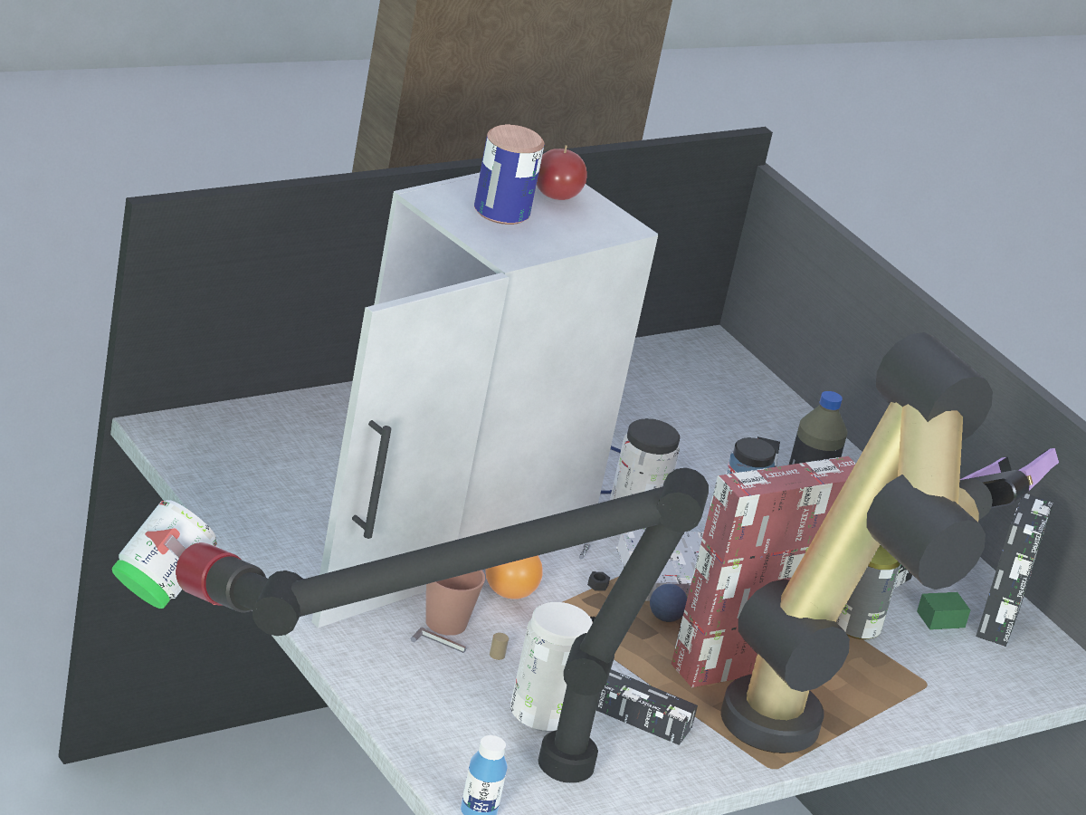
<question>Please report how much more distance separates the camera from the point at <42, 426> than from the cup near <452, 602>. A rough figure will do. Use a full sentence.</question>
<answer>The range offset of the point at <42, 426> beyond the cup near <452, 602> is 1.4 metres.</answer>
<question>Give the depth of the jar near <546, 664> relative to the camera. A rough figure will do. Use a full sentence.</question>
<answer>Along the camera's viewing axis, the jar near <546, 664> is 3.7 metres out.</answer>
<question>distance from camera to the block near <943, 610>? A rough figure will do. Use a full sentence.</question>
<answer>Relative to the camera, the block near <943, 610> sits at a depth of 4.1 metres.</answer>
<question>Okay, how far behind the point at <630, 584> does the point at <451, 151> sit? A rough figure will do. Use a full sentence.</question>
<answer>The depth gap between the point at <630, 584> and the farther point at <451, 151> is 1.4 metres.</answer>
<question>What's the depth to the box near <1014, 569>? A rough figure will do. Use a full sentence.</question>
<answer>The box near <1014, 569> sits 4.0 metres from the camera.</answer>
